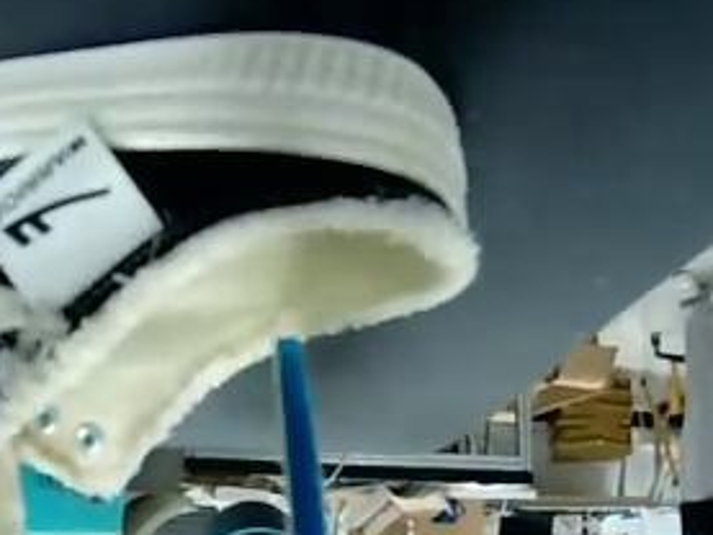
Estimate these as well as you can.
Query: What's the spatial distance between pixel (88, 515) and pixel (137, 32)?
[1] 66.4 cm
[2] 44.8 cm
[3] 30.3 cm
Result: 1
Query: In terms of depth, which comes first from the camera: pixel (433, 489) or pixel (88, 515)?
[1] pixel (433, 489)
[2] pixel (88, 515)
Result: 2
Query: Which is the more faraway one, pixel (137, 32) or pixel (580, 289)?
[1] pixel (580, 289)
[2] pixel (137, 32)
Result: 1
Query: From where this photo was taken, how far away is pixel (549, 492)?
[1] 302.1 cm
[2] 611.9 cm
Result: 1
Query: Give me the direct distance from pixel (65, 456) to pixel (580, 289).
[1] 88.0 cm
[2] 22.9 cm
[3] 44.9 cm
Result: 2
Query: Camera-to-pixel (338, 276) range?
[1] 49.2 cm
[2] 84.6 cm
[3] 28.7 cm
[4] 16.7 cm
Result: 4
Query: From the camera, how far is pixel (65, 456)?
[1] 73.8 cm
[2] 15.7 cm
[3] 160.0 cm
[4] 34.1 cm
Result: 2
